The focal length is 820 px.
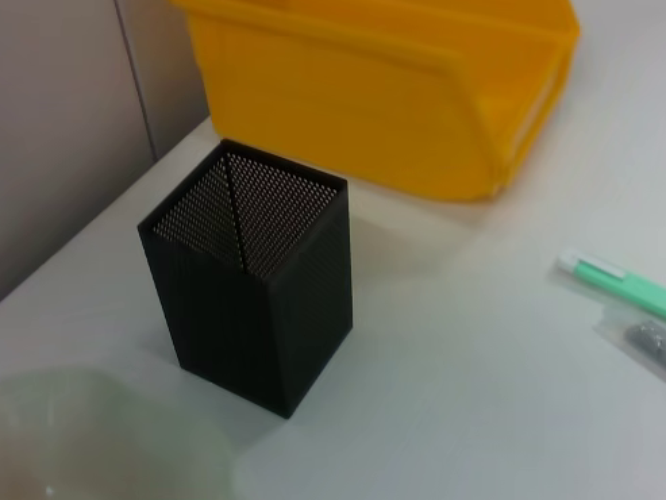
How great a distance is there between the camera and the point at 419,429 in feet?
1.361

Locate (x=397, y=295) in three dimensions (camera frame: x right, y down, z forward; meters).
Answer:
(0.037, 0.026, 0.475)

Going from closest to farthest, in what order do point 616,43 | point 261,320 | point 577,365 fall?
point 261,320 → point 577,365 → point 616,43

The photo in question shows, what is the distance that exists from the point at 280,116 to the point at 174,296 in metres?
0.182

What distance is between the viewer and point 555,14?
1.749ft

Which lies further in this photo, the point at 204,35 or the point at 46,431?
the point at 204,35

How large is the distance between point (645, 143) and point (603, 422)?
0.723ft

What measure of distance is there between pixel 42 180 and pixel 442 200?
25.3 cm

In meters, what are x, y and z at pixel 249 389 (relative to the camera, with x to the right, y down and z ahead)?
(-0.043, 0.072, 0.419)

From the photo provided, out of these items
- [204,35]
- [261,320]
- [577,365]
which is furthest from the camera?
[204,35]

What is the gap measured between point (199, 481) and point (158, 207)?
126mm

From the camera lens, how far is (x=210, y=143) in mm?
577

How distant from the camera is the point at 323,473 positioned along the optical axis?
1.311ft

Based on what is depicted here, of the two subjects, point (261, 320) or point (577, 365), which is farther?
point (577, 365)

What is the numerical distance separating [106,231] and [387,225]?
0.179 metres

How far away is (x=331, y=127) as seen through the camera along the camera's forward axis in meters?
0.515

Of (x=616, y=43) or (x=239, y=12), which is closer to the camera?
(x=239, y=12)

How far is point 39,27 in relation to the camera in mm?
476

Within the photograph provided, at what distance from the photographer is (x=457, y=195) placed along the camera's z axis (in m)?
0.510

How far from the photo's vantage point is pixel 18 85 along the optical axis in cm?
47.5

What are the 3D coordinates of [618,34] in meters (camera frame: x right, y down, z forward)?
(0.213, -0.161, 0.641)

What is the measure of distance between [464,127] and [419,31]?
0.139m

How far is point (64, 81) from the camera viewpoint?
50.6cm
